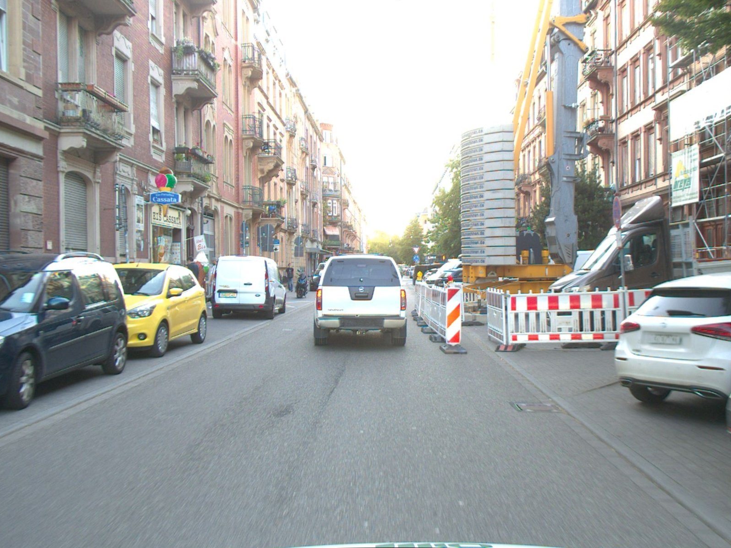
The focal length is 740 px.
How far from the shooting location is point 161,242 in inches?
991

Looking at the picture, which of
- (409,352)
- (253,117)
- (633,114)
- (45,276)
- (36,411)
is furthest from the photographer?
(253,117)

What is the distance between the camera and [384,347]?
14597 millimetres

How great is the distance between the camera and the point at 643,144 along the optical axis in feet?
115

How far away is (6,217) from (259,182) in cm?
2932

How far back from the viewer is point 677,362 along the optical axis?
7.37 meters

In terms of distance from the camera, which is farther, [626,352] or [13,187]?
[13,187]

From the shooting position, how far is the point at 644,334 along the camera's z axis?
7851 mm

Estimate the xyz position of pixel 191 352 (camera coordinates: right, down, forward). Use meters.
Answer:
(-3.15, 1.36, 13.51)

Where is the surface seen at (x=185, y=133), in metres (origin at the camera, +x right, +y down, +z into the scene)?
(-6.99, -5.23, 28.97)

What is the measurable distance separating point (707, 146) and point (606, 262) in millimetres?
15103

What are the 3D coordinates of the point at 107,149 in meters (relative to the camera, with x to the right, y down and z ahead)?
(-6.76, -3.11, 19.58)

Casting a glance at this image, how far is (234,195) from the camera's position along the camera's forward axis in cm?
3709

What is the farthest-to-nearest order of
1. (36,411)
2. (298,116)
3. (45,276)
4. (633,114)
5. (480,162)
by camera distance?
(298,116)
(633,114)
(480,162)
(45,276)
(36,411)

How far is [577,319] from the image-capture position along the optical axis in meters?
15.5

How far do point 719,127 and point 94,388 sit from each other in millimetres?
24991

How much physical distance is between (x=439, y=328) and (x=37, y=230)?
29.5ft

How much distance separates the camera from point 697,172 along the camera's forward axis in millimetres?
26313

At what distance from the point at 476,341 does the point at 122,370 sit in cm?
785

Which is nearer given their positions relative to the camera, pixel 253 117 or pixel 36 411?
pixel 36 411

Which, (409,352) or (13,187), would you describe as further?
(13,187)

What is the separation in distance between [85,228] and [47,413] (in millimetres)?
12546

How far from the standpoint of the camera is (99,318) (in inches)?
387
